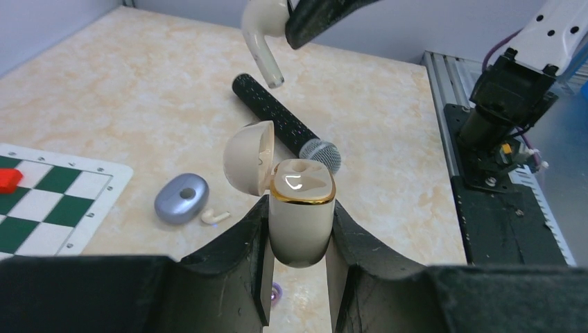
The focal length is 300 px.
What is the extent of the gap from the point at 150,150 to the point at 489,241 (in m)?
0.448

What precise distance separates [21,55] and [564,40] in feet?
2.633

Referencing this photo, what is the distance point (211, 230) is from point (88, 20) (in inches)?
23.74

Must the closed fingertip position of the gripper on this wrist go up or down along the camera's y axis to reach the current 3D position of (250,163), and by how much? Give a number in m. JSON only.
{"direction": "up", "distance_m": 0.020}

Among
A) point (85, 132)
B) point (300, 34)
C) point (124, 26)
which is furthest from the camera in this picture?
point (124, 26)

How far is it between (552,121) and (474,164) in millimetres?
259

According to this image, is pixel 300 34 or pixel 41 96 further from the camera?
pixel 41 96

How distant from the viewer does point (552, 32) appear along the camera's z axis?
34.1 cm

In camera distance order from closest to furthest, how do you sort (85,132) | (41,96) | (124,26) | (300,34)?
1. (300,34)
2. (85,132)
3. (41,96)
4. (124,26)

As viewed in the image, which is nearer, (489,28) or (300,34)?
(300,34)

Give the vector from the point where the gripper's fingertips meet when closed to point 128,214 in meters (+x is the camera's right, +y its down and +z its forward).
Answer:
(-0.191, 0.034, 0.184)

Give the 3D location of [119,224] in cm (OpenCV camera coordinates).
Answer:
(-19.5, 6.3, 32.4)

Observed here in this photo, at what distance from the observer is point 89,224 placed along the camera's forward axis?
31.8cm

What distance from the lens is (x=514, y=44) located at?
36.3cm

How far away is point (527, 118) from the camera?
385 millimetres

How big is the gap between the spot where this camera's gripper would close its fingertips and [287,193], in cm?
5.8

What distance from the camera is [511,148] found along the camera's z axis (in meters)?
0.474

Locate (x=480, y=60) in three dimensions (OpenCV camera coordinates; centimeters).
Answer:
(42.3, -24.8, 69.2)

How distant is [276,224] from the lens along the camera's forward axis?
94 mm

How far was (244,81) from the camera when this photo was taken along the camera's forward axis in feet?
1.550

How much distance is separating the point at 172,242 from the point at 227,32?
1.650ft

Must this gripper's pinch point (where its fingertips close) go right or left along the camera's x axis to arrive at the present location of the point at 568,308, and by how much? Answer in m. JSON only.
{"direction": "right", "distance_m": 0.028}

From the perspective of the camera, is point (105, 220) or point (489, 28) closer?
point (105, 220)

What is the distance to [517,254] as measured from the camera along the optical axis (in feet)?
1.160

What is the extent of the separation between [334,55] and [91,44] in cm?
47.5

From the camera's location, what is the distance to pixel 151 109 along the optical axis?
456mm

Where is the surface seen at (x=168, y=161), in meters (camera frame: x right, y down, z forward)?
(-0.170, -0.007, 0.391)
